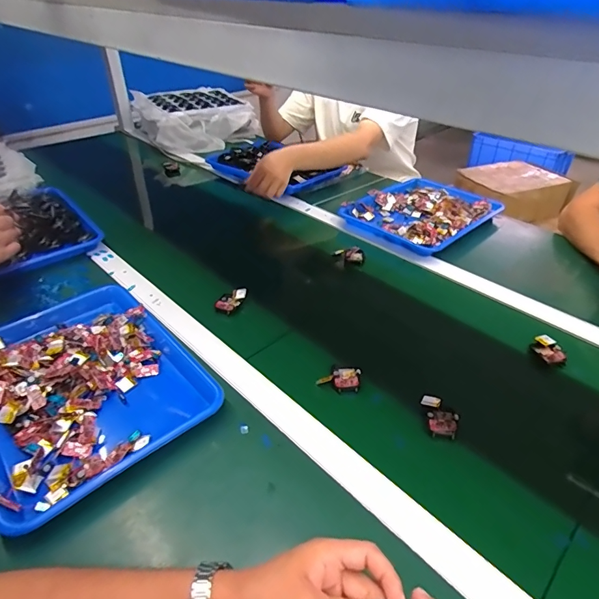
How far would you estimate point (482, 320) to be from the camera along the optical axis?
85.4cm

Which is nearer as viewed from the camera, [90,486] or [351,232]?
[90,486]

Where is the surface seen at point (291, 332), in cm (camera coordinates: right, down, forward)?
(-1.2, 4.9, 63.0)

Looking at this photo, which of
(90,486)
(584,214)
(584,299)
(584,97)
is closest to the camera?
(584,97)

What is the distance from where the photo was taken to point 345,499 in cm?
43.1

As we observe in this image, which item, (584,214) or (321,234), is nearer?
(584,214)

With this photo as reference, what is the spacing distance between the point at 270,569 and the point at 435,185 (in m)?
0.906

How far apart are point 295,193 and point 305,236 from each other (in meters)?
0.113

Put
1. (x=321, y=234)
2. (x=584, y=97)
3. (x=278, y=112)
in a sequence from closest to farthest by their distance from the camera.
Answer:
(x=584, y=97), (x=321, y=234), (x=278, y=112)

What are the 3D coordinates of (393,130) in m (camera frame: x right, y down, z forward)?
(0.242, -0.435, 1.086)

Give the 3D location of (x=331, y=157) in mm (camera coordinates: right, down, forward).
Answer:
(74, -326, 973)

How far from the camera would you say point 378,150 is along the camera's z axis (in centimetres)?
109.0

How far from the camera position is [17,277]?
2.363 ft

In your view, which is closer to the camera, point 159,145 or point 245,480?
point 245,480

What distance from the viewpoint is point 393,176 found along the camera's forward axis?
1.197 metres

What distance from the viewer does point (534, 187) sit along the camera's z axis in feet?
6.872

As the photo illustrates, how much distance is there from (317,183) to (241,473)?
0.744m

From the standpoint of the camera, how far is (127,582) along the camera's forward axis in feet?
1.056

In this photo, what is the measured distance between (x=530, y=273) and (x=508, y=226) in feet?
0.593

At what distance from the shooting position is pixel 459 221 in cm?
85.1

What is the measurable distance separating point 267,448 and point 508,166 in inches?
91.52

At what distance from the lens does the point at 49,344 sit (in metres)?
0.558

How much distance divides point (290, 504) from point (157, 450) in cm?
15.3
